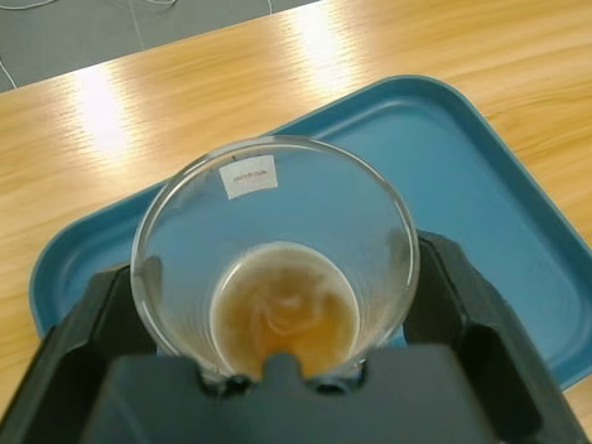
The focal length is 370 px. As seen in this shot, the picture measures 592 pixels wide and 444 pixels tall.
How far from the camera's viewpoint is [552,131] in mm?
219

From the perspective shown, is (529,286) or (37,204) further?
(37,204)

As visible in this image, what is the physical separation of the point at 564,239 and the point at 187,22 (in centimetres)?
138.8

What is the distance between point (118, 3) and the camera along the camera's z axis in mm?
1349

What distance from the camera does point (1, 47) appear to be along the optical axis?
4.190 feet

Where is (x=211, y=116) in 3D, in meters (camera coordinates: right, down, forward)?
(-0.049, -0.060, 0.224)

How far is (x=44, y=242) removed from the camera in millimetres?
190

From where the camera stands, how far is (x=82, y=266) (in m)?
0.181

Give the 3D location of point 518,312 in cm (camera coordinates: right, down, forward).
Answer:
(10.2, 4.2, 17.3)

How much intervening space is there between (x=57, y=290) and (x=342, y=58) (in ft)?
0.671

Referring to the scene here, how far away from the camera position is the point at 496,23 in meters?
0.253

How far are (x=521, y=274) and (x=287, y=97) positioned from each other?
0.510 feet

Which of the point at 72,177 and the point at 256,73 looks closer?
the point at 72,177

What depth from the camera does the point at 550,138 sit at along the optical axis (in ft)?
0.715

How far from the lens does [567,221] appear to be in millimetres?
181

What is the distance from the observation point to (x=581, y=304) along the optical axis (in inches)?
6.85

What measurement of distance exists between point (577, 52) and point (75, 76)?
0.302 meters

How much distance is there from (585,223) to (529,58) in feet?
0.349

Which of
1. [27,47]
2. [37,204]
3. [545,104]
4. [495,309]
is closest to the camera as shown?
[495,309]

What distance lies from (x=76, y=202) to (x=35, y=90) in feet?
0.282

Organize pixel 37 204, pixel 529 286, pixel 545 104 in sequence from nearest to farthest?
pixel 529 286 < pixel 37 204 < pixel 545 104

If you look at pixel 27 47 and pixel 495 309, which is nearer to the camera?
pixel 495 309

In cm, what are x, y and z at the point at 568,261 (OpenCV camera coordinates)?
(12.8, 1.9, 18.1)
